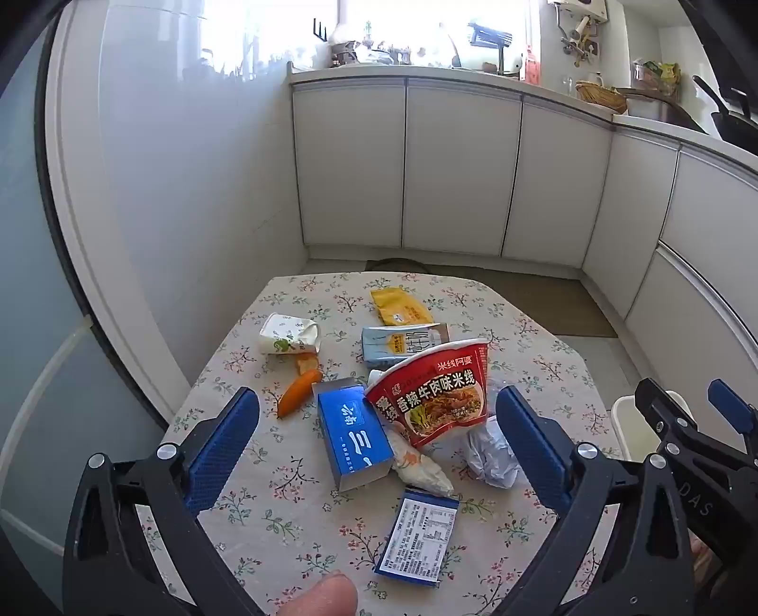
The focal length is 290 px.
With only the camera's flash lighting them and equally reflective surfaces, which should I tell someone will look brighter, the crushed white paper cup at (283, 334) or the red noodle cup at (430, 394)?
the red noodle cup
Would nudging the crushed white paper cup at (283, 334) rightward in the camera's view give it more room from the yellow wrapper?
no
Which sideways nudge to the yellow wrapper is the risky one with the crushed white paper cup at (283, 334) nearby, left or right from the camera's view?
left
